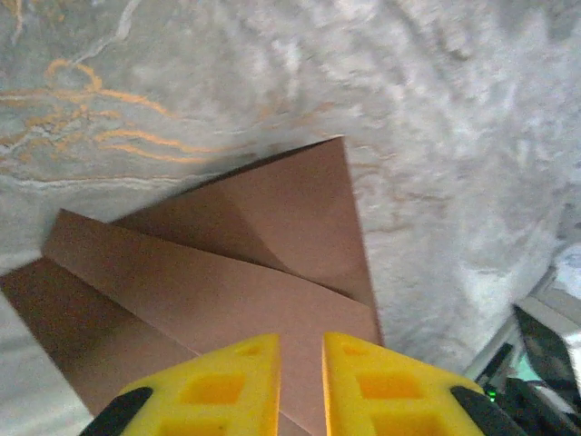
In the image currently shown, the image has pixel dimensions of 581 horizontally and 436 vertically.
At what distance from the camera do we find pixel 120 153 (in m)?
0.082

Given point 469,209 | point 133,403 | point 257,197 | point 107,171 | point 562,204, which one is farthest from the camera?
point 562,204

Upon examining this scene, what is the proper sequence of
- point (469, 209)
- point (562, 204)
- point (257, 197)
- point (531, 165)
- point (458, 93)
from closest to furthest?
point (257, 197) < point (458, 93) < point (469, 209) < point (531, 165) < point (562, 204)

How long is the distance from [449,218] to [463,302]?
0.098 meters

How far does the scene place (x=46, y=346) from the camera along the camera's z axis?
3.16 inches

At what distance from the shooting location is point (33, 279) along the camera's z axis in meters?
0.075

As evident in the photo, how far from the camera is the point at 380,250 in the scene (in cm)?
17.2

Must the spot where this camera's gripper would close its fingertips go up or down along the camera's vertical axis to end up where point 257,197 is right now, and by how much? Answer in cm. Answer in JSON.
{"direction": "up", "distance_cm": 4.1}

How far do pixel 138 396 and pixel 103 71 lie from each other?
65 millimetres

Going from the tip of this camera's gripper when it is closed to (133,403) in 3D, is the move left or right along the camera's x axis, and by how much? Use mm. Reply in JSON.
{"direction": "left", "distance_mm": 29}

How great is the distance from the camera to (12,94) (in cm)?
6.6

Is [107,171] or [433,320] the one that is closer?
[107,171]

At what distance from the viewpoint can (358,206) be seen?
0.150m

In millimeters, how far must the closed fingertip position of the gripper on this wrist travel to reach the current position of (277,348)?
11

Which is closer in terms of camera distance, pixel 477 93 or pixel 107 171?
pixel 107 171

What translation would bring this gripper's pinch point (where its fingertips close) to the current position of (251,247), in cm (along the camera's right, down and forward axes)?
(-1.5, -2.6, 1.7)

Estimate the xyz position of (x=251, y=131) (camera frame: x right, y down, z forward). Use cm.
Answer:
(-1.3, -2.6, 10.5)

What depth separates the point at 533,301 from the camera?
170mm

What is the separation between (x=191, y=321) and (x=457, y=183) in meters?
0.177

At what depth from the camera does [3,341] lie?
7.5 centimetres

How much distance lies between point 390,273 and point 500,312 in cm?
26.4

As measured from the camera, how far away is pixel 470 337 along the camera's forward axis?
12.58 inches

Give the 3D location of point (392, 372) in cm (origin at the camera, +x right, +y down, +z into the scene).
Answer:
(1.9, 3.1, 7.0)

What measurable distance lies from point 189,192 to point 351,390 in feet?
0.206

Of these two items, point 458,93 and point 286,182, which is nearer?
point 286,182

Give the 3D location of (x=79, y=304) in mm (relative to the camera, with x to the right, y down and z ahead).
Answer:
(-50, 20, 81)

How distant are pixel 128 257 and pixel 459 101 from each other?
18.1 cm
